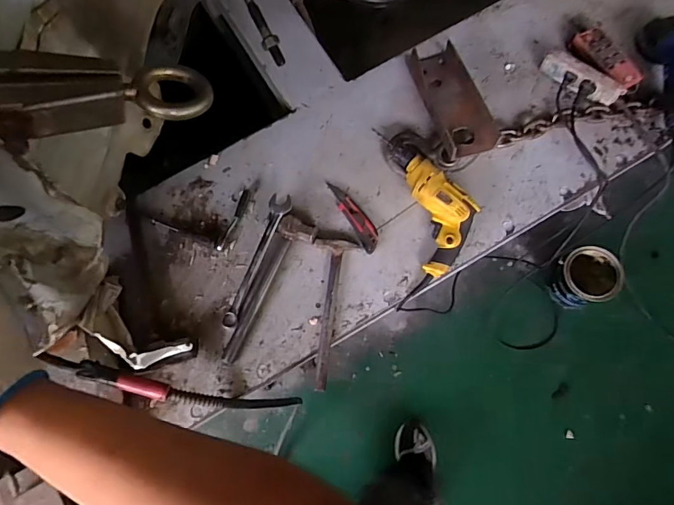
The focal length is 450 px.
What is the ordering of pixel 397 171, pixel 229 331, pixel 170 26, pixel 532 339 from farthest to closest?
pixel 532 339 → pixel 397 171 → pixel 229 331 → pixel 170 26

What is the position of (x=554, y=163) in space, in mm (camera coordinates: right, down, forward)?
(474, -196, 993)

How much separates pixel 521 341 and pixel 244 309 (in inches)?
35.48

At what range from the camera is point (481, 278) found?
1421 millimetres

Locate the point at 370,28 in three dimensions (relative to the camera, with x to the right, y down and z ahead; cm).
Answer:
(11.0, -75.0, 150.5)

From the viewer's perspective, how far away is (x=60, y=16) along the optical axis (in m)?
0.477

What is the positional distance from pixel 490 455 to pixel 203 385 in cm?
95.0

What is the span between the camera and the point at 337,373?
1.365 meters

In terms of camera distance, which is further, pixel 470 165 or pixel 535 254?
pixel 535 254

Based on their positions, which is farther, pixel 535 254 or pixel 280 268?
pixel 535 254

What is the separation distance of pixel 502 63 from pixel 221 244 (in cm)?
77.1

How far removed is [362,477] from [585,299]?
2.657ft

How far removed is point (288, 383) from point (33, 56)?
117.6cm

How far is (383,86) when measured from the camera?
3.394ft

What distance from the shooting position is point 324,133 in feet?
3.344

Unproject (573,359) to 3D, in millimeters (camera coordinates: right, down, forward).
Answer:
(712, 321, 1366)

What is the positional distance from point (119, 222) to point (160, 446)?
756 mm

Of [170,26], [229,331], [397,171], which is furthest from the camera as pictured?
[397,171]

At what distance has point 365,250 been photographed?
93.2cm

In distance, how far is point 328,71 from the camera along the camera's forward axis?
1.023 m

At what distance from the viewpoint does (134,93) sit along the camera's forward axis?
389 mm

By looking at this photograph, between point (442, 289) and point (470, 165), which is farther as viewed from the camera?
point (442, 289)

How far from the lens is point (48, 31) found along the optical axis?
47.1cm
